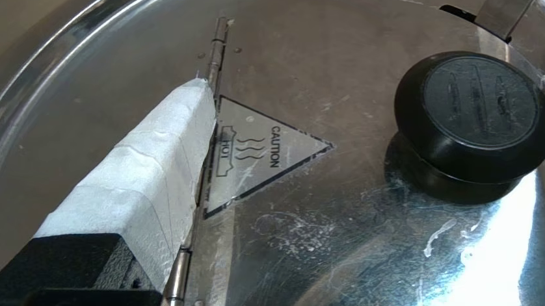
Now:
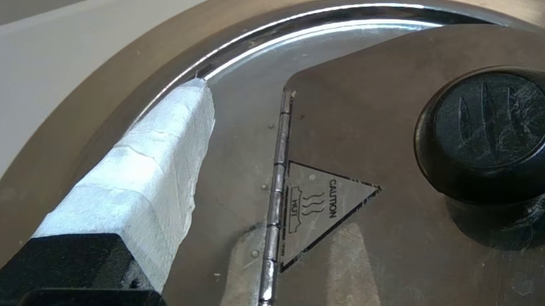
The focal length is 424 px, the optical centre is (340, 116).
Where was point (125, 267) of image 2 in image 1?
on the gripper
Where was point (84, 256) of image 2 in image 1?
on the gripper
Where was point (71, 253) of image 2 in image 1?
on the gripper
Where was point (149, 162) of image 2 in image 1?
on the gripper
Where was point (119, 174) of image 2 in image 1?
on the gripper
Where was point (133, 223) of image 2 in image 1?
on the gripper
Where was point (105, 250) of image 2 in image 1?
on the gripper
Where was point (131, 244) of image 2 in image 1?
on the gripper
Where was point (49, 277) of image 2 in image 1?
on the gripper
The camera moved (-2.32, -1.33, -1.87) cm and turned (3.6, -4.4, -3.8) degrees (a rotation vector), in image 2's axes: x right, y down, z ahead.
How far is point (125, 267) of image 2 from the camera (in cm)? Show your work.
In image 1: it moves with the camera, so can't triangulate
Estimated depth ≈ 7.6 cm
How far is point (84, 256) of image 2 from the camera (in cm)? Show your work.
In image 1: it moves with the camera, so can't triangulate
Estimated depth ≈ 7.1 cm
